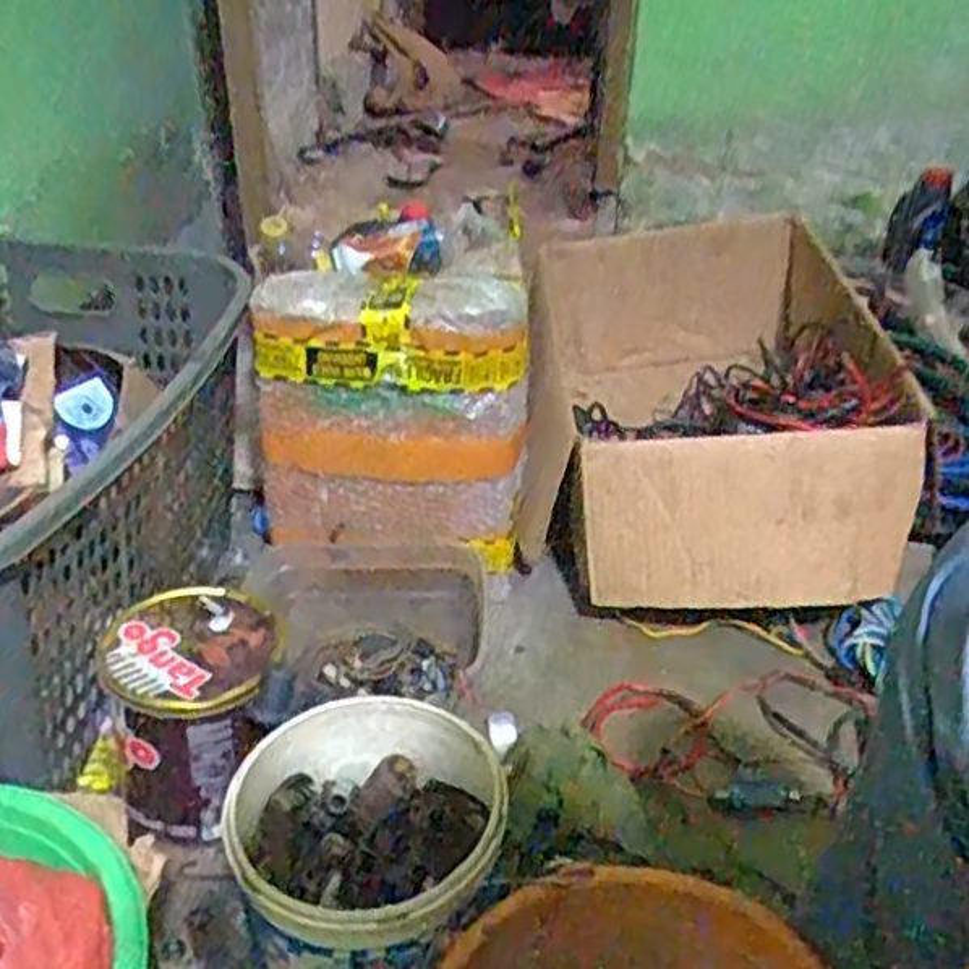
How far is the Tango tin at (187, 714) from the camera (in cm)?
84.1
